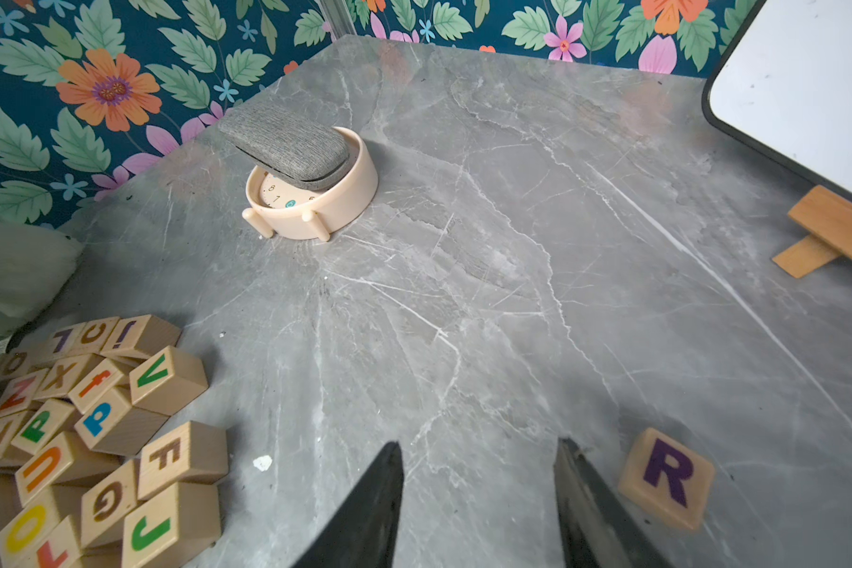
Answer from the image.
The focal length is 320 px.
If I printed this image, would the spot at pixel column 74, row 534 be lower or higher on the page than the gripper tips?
lower
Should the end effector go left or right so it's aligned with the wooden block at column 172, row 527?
left
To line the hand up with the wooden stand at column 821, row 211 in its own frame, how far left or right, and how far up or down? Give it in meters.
right: 0.200, then up: 0.038
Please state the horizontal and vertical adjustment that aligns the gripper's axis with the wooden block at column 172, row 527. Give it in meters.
left: 0.159, then down: 0.099
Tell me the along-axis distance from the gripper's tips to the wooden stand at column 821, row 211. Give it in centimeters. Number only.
11.7
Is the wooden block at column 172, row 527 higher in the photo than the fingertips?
no
